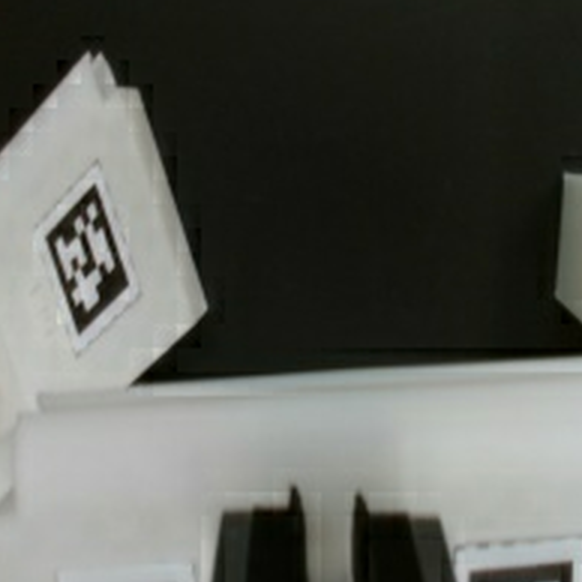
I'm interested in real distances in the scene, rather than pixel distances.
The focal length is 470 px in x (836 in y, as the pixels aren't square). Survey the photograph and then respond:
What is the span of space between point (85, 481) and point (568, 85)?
139 mm

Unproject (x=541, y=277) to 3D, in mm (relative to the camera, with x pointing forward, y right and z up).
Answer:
(137, 73, 2)

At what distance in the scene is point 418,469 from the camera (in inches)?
4.39

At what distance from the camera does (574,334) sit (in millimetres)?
137

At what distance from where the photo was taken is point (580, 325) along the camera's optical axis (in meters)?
0.137

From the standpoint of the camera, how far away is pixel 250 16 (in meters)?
0.143

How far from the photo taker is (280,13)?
0.141m

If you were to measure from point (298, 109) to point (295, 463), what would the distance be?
0.062m

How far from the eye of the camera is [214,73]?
146 millimetres

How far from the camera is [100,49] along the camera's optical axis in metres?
0.151

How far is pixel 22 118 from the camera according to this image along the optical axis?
0.517ft

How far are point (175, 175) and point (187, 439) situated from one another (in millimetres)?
57

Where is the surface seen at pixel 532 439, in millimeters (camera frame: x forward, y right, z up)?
(111, 57, -20)

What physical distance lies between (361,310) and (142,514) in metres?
0.071

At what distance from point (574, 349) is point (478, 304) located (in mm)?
28

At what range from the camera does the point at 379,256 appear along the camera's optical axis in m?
0.144

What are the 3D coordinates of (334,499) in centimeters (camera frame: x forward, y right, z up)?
(11.2, 1.0, -2.8)

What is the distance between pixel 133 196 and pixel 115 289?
0.057 feet
